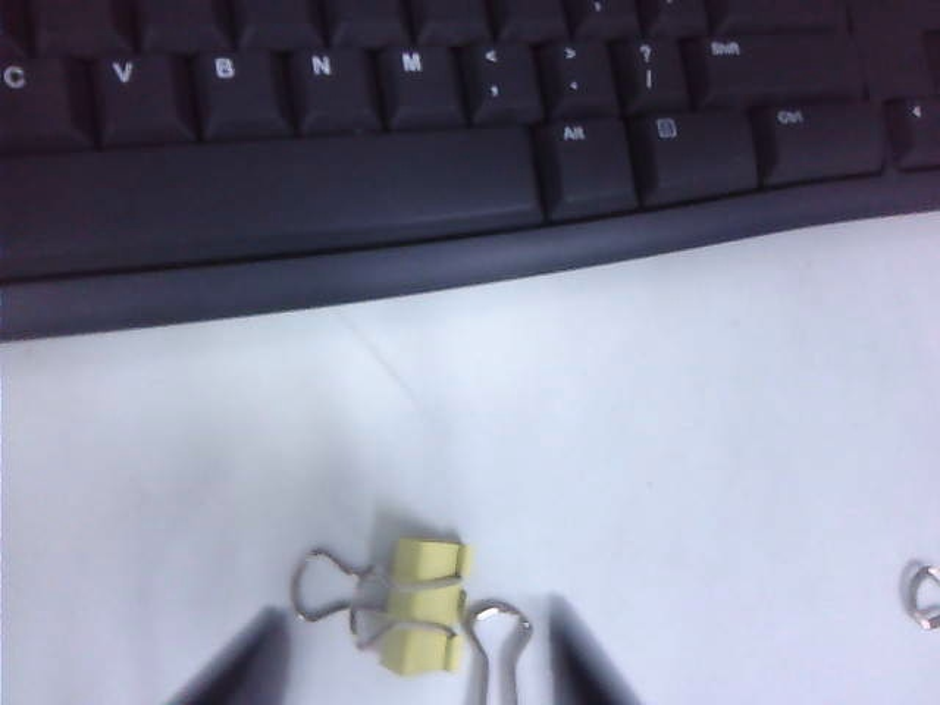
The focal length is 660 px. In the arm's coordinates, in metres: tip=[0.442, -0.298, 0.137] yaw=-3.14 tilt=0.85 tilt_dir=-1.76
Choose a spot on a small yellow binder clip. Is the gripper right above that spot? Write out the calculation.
Small yellow binder clip: pixel (423, 604)
Where the gripper would land: (387, 605)
Offset right in the image: about 0.008 m
Offset up in the image: about 0.000 m
Image right, in the arm's axes = (cos(yaw), sin(yaw)) = (cos(-3.14), sin(-3.14)) = (-1.000, -0.002)
Image up, in the arm's axes = (-sin(yaw), cos(yaw)) = (0.002, -1.000)
Move = offset right * image right + offset up * image up = 0.008 * (-1.000, -0.002) + 0.000 * (0.002, -1.000) = (-0.008, 0.000) m
New position = tip + move = (0.442, -0.298) + (-0.008, 0.000) = (0.434, -0.298) m
Distance to move = sqrt((-0.008)^2 + 0.000^2) = 0.008 m
Lined up (within 0.02 m)? 0.008 < 0.02, so yes
